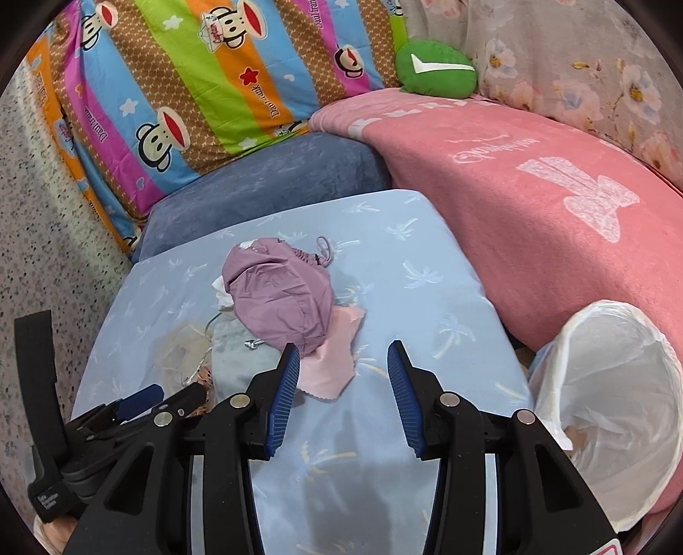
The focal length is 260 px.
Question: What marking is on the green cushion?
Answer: A white swoosh-like mark

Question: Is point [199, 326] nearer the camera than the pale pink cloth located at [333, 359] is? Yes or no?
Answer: No.

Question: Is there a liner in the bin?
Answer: Yes, a white plastic one

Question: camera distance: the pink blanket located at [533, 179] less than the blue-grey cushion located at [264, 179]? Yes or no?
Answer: Yes.

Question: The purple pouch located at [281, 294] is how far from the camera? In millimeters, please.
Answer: 218

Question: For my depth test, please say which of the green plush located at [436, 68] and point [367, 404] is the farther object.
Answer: green plush located at [436, 68]

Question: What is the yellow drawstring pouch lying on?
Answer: The drawstring pouch is purple, not yellow, and it lies on a pile of cloth items on the table.

